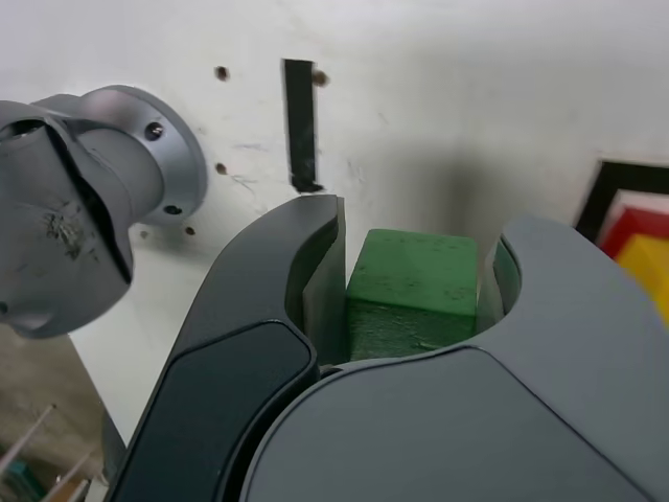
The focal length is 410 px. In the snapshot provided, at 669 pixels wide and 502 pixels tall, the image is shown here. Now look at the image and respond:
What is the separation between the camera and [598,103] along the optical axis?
21.2cm

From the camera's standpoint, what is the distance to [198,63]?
0.249 m

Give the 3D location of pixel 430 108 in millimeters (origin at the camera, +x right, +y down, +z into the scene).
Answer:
(57, -82, 233)

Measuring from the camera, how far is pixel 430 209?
0.270 metres

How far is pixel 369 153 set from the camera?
257mm

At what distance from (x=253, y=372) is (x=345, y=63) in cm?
20.7

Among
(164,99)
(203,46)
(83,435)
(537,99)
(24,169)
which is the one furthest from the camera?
(83,435)

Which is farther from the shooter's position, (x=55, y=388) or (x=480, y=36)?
(x=55, y=388)

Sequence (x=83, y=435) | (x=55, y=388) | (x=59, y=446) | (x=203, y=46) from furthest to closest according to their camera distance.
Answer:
(x=59, y=446) → (x=83, y=435) → (x=55, y=388) → (x=203, y=46)

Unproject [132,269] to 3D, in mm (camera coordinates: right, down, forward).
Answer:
(-128, 11, 260)

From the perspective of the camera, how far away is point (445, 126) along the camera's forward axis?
0.237 m

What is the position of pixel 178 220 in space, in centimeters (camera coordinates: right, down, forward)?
(-11.7, -2.4, 31.0)

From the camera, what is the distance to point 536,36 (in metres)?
0.201

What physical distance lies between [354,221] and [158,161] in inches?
5.48

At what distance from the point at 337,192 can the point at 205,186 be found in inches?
3.86

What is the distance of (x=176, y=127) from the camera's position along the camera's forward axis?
0.267 metres

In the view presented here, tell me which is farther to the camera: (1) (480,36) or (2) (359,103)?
(2) (359,103)

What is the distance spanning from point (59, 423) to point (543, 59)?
2902 mm

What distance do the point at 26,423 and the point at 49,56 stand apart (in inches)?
115.26

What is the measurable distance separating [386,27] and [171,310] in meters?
0.311

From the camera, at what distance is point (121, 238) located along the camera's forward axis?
0.797 feet

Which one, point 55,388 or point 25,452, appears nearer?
point 55,388

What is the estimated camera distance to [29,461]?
278.5 cm
